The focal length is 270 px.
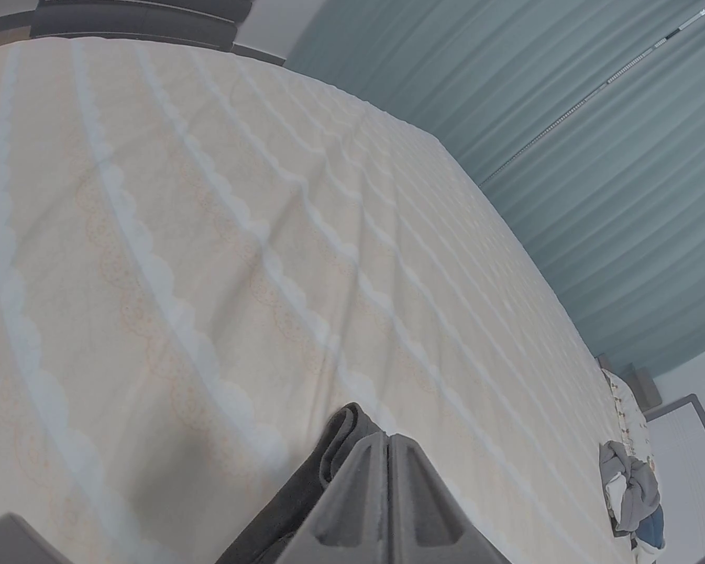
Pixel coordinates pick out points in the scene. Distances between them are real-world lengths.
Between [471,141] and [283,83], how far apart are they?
1.248m

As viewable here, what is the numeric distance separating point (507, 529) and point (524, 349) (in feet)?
1.005

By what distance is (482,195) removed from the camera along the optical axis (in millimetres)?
1063

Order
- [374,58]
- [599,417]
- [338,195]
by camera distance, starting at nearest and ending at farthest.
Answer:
1. [338,195]
2. [599,417]
3. [374,58]

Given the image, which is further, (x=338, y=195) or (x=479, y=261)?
(x=479, y=261)

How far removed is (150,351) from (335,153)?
323 millimetres

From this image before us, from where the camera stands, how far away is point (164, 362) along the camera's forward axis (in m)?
0.115

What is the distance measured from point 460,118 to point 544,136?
18.00 inches

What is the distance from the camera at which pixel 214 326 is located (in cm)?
14.1

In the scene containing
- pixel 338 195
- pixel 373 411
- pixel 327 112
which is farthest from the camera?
pixel 327 112

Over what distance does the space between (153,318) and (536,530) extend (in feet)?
1.286

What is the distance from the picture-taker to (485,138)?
125.4 centimetres

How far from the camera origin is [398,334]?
0.231 m

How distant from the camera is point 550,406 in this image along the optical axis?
0.355m

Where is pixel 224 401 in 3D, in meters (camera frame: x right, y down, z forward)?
(-0.066, 0.059, 0.125)

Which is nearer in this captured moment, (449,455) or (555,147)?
(449,455)

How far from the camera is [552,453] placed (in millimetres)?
281

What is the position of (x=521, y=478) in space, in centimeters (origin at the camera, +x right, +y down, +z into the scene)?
(18.1, 21.5, 21.6)

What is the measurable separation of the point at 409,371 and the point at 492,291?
310 mm

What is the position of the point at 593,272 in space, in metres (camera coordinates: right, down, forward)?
(1.314, -0.075, 1.150)

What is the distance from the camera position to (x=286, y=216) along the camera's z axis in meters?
0.225

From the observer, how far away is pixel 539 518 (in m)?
0.194

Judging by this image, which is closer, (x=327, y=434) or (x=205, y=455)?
(x=205, y=455)
